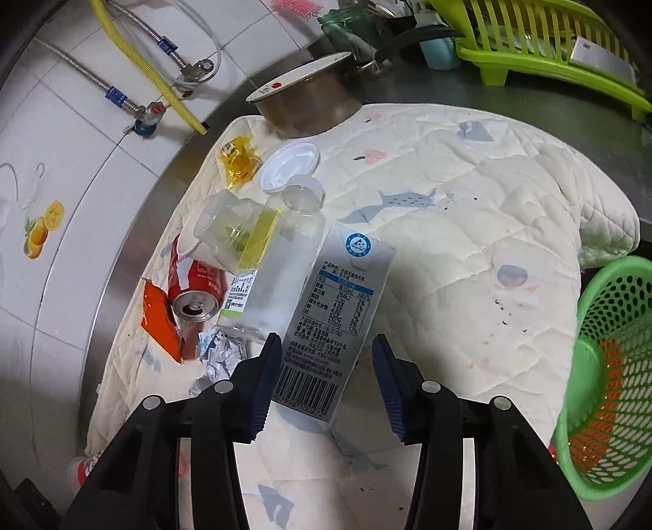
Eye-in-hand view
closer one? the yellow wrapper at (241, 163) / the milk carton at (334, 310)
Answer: the milk carton
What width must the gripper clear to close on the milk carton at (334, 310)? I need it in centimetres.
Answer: 3.9 centimetres
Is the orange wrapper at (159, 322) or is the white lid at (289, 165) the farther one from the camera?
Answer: the white lid
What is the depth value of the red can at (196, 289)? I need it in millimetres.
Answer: 237 millimetres
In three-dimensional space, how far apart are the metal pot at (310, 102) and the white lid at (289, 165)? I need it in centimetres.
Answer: 9.9 centimetres
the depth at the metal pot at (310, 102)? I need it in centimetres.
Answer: 28.8 centimetres
